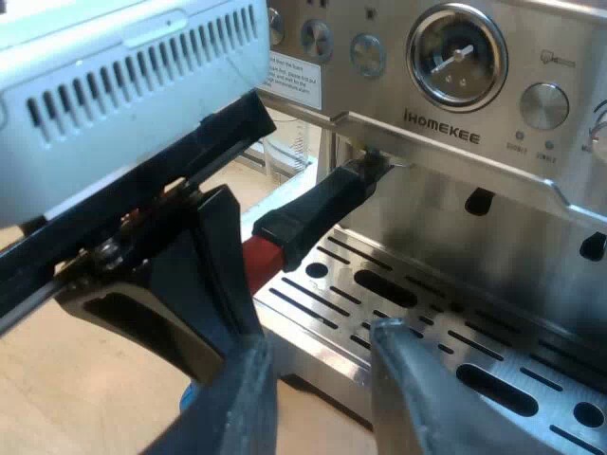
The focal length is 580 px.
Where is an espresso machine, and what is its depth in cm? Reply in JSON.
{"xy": [477, 242], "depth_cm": 43.2}
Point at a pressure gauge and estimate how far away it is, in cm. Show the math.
Location: (456, 46)
Endpoints: (419, 18), (495, 95)
Size in pixels = sqrt((495 - 419)^2 + (95 - 18)^2) = 108 px
Real size ≈ 4.5 cm
Distance = focal length * real size / size in pixels = 580 * 4.5 / 108 = 24.2 cm
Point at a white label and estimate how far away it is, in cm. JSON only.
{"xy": [294, 80], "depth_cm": 31.1}
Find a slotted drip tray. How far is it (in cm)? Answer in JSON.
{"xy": [544, 381], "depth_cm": 39.5}
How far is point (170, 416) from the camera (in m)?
0.441
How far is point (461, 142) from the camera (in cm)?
26.5
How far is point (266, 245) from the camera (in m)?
0.290
